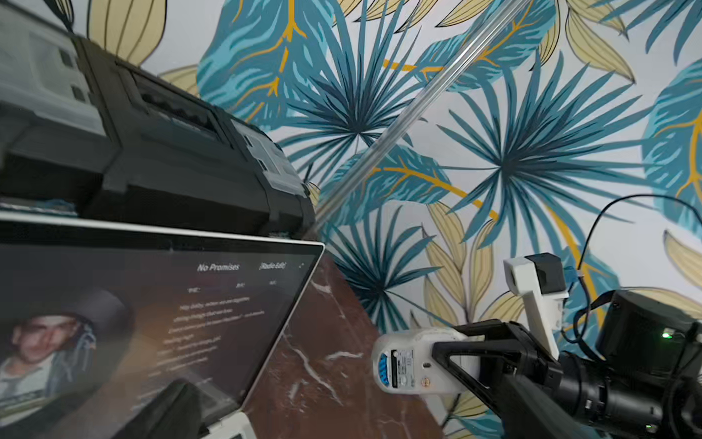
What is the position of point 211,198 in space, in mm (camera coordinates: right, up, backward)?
(-133, 20, -318)

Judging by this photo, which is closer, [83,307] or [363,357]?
[83,307]

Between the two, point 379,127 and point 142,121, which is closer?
point 142,121

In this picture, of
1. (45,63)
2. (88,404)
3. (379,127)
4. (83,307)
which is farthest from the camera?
(379,127)

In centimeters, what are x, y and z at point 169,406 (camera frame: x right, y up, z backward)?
(-4.4, -4.3, -8.4)

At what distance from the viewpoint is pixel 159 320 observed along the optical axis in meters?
0.226

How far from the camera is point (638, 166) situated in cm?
66.6

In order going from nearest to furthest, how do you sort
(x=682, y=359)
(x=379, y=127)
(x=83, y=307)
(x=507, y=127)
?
(x=83, y=307) → (x=682, y=359) → (x=507, y=127) → (x=379, y=127)

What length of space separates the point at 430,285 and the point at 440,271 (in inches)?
1.65

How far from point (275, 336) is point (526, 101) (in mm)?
734

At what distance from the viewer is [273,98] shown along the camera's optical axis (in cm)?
58.2

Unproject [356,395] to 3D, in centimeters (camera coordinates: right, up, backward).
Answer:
(0.9, -27.4, -57.9)

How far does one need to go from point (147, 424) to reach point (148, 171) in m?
0.236

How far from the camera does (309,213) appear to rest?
47.5 centimetres

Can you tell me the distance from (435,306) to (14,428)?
29.69 inches

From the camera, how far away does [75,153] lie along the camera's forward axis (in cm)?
22.4

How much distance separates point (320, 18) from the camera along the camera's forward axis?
0.522 m

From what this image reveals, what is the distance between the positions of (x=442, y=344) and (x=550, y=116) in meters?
0.632

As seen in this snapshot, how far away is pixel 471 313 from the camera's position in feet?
2.583

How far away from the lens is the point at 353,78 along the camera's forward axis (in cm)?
67.3

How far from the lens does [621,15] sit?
0.692 meters

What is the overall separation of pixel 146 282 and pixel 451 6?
762 mm

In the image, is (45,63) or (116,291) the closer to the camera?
(116,291)
